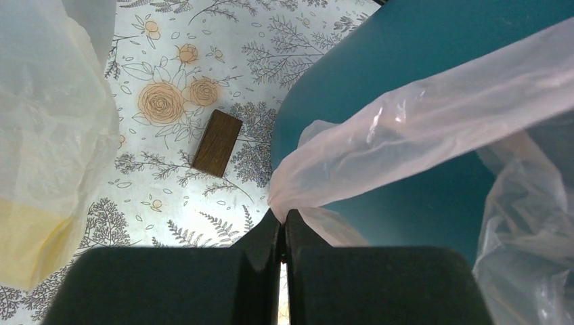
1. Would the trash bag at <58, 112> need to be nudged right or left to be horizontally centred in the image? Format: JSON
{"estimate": "right"}
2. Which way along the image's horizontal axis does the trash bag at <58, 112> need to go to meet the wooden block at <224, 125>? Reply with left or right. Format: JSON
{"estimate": "right"}
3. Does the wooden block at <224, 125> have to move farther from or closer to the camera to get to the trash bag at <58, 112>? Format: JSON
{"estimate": "closer"}
